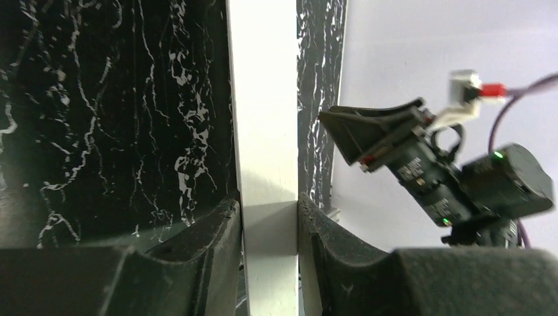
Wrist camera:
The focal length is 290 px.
Q: How much is the distance from the surface at (447, 157) to the surface at (276, 122)?
A: 297 millimetres
Q: Find the depth of the surface at (447, 157).
A: 335 millimetres
Q: What distance separates the surface at (492, 66) from the camera?
A: 647 millimetres
Q: Does the surface at (276, 122) or the surface at (105, 98) sit farther from the camera?
A: the surface at (105, 98)
Q: How far off is the surface at (97, 49) from whoever took this picture?
A: 275 millimetres
